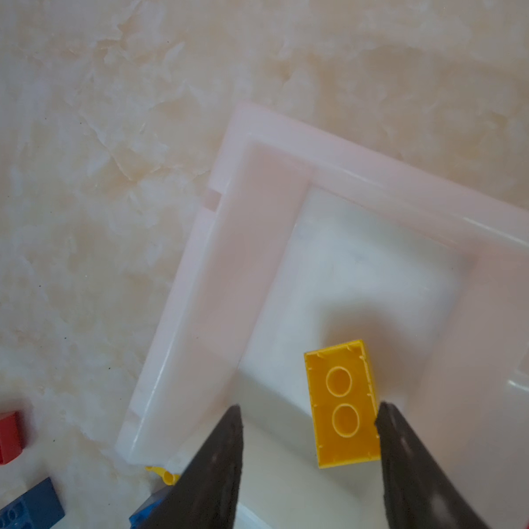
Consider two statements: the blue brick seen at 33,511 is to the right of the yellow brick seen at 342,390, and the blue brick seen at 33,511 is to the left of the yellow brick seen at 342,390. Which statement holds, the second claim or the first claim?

the second claim

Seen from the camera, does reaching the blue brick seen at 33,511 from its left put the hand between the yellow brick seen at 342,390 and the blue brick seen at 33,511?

no

